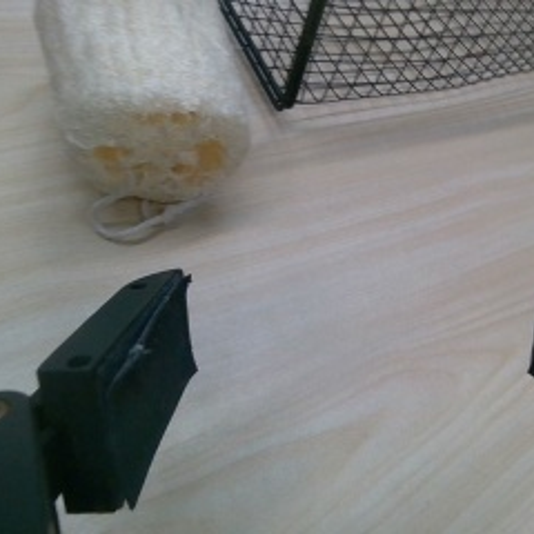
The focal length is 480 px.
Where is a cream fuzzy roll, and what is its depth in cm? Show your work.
Position in the image: (147, 83)
Edges: (55, 112), (239, 75)
Size in pixels = sqrt((239 - 55)^2 + (112 - 75)^2) = 188 px
Physical size ≈ 5.7 cm
Distance = focal length * physical size / size in pixels = 480 * 5.7 / 188 = 14.6 cm
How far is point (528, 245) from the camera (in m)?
0.23
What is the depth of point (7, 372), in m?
0.14
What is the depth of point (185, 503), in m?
0.14
